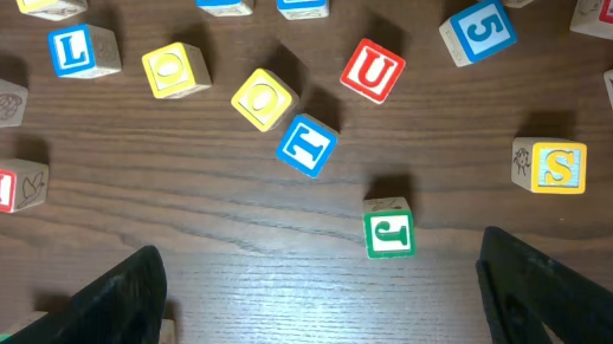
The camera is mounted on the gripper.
<question>A tool is carried from the yellow cube at [264, 99] straight over to the green-faced cube at [388, 219]. Does it head right or left in the picture? Return JSON.</question>
<answer>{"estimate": "right"}</answer>
<question>If the red-faced cube at [375, 66] were moved slightly leftward in the frame, would it get farther from the yellow cube at [264, 99] in the image? Return JSON.</question>
<answer>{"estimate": "no"}</answer>
<question>If pixel rows were numbered from the bottom of the photo upward, which of the green-faced cube at [388, 219] or the yellow cube at [264, 99] would sit on a lower-numbered row? Return JSON.</question>
<answer>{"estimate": "the green-faced cube"}</answer>
